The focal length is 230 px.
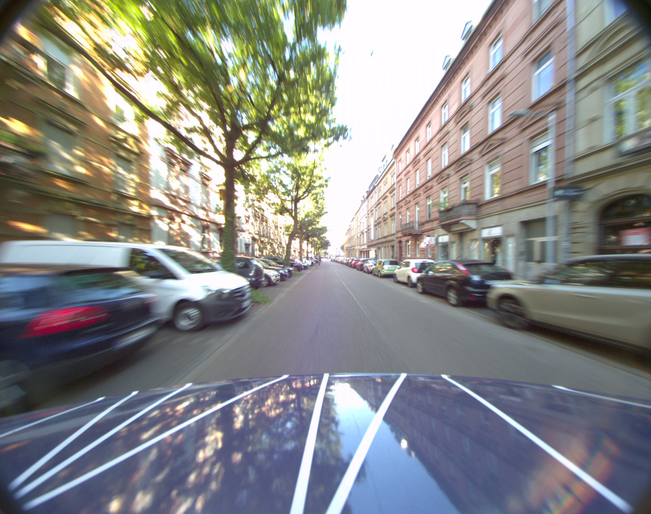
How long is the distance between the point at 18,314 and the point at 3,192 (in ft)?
28.4

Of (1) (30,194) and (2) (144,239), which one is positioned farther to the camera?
(2) (144,239)

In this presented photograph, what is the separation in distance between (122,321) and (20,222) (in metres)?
9.49

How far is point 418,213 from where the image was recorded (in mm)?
24372

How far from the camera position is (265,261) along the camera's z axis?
1762cm

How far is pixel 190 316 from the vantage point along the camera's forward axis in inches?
181

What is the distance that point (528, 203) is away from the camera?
419 inches

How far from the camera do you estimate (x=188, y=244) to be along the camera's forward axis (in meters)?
17.1

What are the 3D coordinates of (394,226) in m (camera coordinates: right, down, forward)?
(9.58, -4.67, 32.14)

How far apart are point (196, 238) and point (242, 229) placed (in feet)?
31.7

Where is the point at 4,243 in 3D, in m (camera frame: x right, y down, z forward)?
(-10.49, -0.53, 7.43)

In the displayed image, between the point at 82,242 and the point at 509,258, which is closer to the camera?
the point at 82,242

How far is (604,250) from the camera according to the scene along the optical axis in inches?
320

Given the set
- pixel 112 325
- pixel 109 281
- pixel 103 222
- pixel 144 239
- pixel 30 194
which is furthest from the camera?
pixel 144 239

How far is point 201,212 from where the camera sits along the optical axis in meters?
19.1

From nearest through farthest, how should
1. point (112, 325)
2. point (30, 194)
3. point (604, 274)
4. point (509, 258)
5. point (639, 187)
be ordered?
point (112, 325), point (604, 274), point (639, 187), point (30, 194), point (509, 258)

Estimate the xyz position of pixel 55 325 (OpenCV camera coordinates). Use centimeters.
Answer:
(-274, 66, 231)

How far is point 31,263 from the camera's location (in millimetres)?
4735

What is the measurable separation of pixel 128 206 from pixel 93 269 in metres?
9.84

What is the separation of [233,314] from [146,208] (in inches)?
492

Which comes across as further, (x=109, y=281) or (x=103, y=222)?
(x=103, y=222)

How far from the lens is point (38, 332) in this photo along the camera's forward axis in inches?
86.2

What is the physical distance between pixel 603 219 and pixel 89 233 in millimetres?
20736
